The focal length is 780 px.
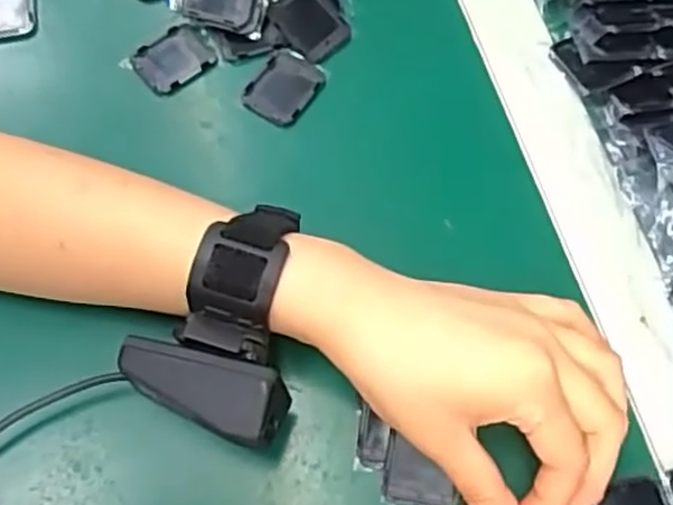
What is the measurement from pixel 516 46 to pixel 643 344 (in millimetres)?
174

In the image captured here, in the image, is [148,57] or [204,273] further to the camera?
[148,57]

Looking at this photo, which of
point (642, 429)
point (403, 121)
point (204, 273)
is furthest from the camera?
point (403, 121)

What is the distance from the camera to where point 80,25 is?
1.438 feet

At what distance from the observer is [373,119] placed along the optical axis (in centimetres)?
40.8

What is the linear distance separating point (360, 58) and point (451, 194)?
9.7 cm

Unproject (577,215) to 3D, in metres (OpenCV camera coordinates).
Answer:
(0.118, -0.018, 0.378)

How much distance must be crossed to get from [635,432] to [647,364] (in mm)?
33

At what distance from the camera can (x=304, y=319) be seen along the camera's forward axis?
12.27 inches

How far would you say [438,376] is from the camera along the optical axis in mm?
299

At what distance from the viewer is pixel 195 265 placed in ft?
1.03

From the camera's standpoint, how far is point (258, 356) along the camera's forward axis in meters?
0.32

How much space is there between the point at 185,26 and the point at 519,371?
0.27 metres

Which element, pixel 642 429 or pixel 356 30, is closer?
pixel 642 429

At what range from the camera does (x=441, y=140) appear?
0.40 m

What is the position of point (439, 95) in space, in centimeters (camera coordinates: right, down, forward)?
(5.5, -8.4, 41.2)

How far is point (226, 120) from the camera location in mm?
408

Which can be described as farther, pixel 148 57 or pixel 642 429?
pixel 148 57

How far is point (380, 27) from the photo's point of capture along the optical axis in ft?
1.42

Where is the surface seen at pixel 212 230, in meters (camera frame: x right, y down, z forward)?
(-0.050, -0.009, 0.316)

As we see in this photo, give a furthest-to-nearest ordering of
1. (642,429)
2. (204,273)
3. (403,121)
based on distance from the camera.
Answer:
(403,121)
(642,429)
(204,273)

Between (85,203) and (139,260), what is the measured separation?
3.2 centimetres

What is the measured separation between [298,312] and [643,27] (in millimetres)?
252
